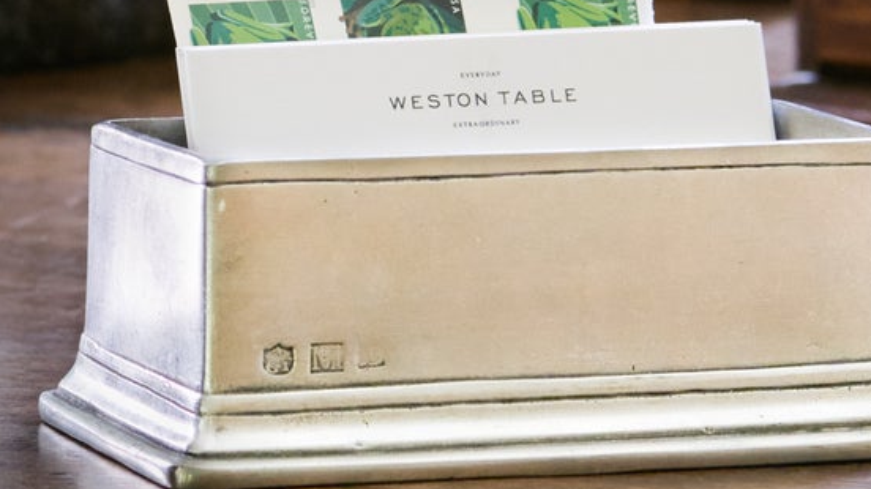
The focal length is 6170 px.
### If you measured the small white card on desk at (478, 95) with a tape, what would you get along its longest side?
3.5 inches

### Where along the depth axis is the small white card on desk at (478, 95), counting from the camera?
36.6 inches

